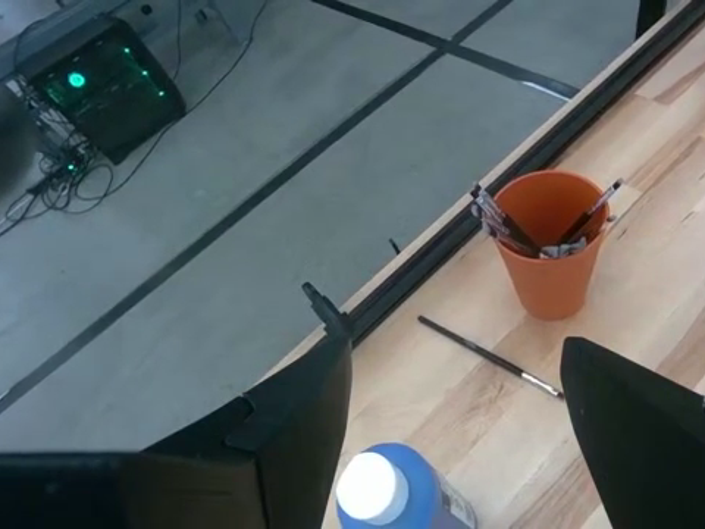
How far are the tips of the gripper jaws from the blue bottle seen at <388, 492> in meters? Number only. 0.118
